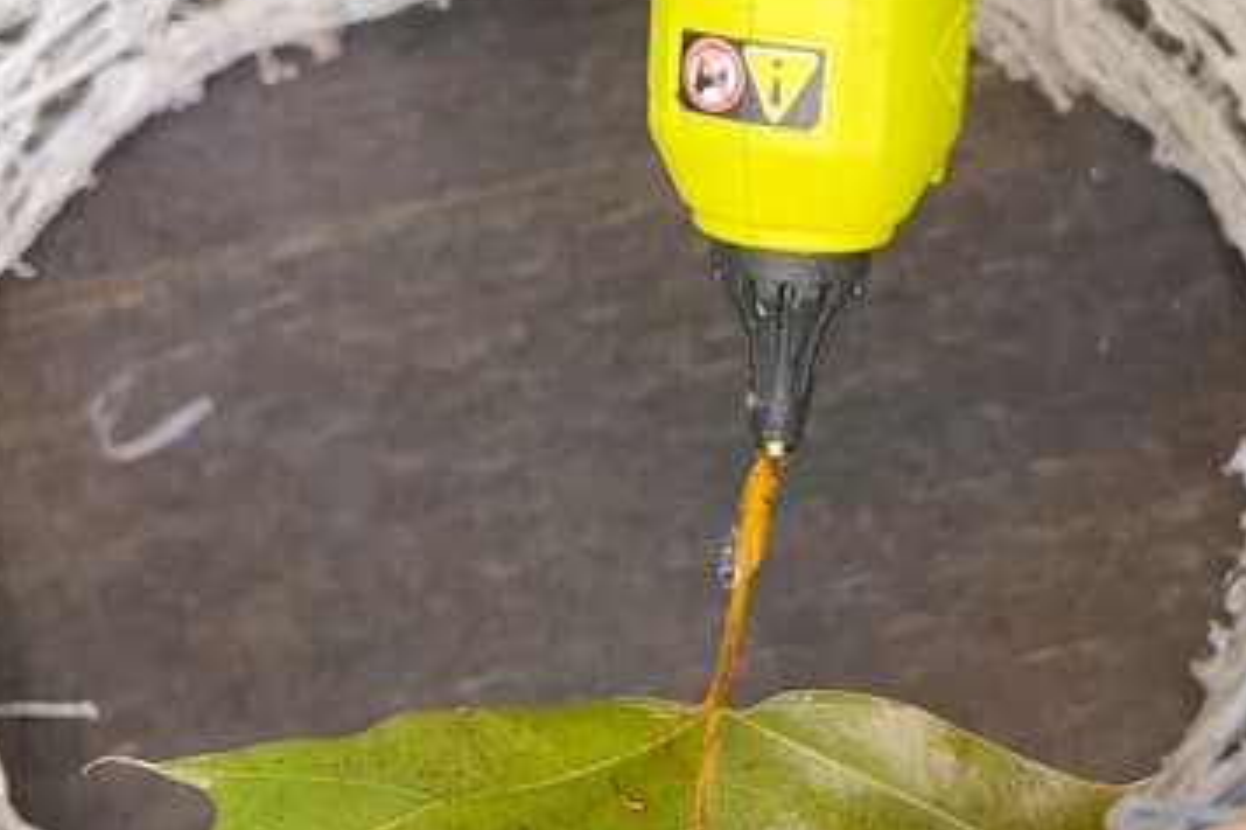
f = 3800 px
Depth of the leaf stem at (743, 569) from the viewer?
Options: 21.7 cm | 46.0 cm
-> 46.0 cm
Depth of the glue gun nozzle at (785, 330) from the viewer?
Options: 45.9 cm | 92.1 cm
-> 45.9 cm
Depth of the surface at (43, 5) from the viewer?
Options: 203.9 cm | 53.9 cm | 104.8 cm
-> 53.9 cm
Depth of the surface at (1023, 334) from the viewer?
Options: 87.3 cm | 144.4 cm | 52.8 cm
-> 52.8 cm
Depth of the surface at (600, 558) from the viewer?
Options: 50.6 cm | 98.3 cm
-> 50.6 cm
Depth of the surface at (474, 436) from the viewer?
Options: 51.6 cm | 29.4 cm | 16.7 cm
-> 51.6 cm
